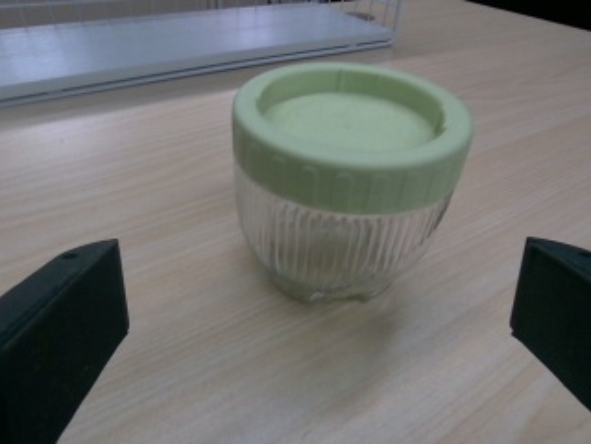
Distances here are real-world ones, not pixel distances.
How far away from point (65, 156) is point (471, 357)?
9.20 inches

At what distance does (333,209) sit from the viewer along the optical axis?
0.116 metres

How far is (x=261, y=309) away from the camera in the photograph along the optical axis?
0.512ft

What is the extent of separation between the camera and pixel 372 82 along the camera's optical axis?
16.3 centimetres

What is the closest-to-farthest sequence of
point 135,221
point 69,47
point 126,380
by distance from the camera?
1. point 126,380
2. point 135,221
3. point 69,47

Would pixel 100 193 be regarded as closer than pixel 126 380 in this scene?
No

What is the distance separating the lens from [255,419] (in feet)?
0.411

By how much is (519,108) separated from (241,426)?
0.330m

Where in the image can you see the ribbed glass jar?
(348, 185)

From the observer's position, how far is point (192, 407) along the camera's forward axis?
0.126 m

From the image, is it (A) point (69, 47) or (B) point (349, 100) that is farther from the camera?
(A) point (69, 47)

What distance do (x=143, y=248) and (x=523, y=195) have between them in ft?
0.684

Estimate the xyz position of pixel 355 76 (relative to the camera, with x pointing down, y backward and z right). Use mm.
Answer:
(-59, -163, 24)

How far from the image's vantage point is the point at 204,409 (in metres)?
0.126

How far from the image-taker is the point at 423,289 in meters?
0.171

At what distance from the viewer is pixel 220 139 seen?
25.8 cm

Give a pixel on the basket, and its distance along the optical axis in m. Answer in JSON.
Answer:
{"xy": [163, 43], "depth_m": 0.373}

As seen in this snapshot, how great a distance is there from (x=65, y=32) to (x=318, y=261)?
39.3cm

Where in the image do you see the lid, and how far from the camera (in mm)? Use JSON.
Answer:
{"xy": [351, 126], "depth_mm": 143}

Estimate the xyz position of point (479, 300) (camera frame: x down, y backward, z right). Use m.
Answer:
(0.033, -0.169, 0.077)
